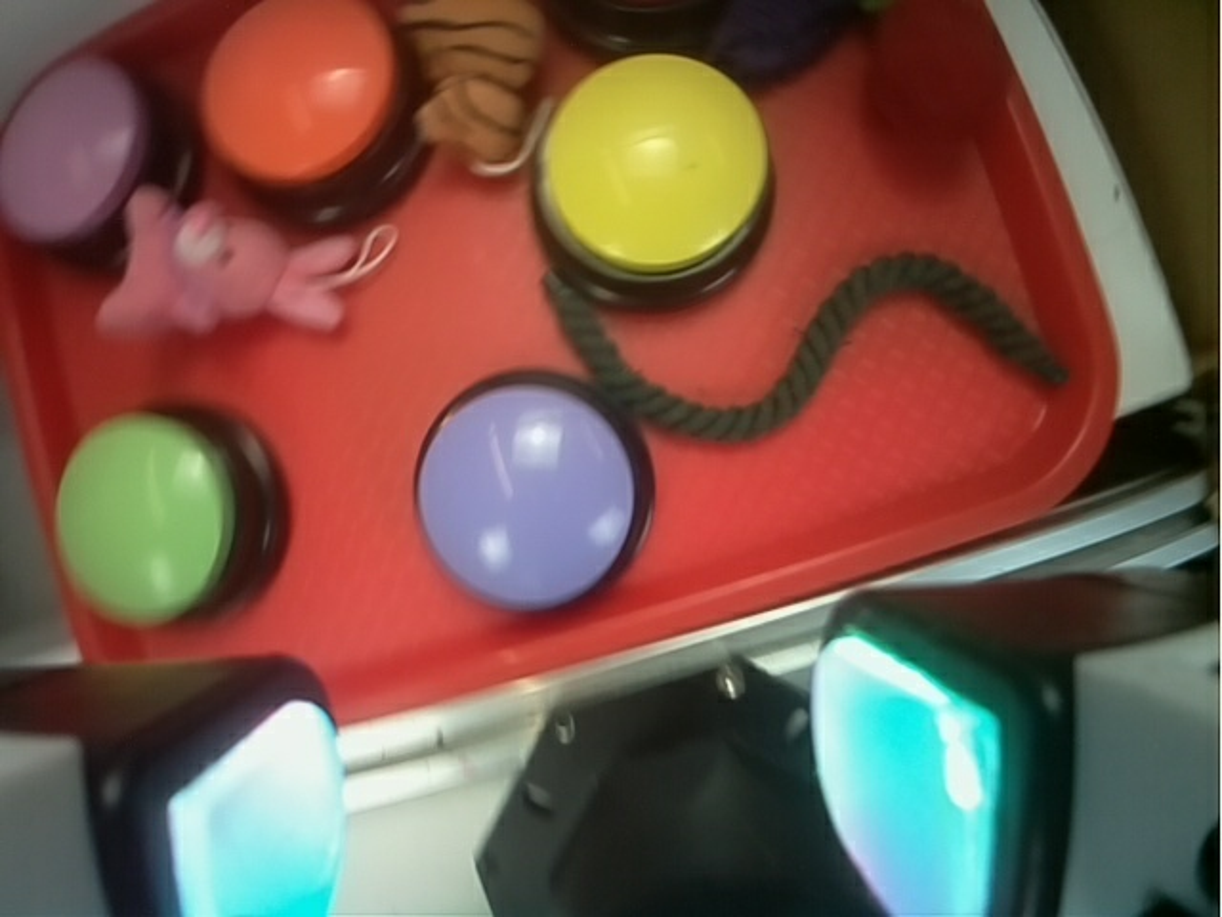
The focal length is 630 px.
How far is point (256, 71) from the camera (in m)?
0.213
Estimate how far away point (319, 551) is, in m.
0.245
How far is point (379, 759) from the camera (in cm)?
23.7
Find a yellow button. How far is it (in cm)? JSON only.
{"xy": [657, 163], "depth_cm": 20.4}
